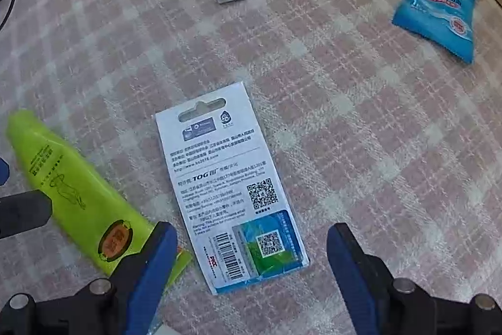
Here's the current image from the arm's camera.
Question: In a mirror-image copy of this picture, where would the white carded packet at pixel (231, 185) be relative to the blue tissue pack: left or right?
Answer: Right.

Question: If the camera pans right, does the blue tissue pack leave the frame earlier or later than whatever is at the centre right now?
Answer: Later.

